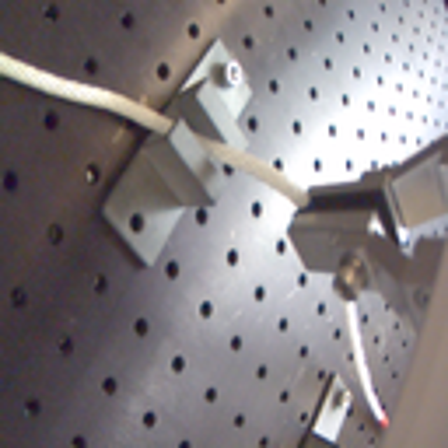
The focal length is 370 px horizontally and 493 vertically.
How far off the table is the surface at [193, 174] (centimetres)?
2.8 centimetres
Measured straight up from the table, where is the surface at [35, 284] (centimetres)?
0.0 centimetres
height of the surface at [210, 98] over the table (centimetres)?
2.8 centimetres
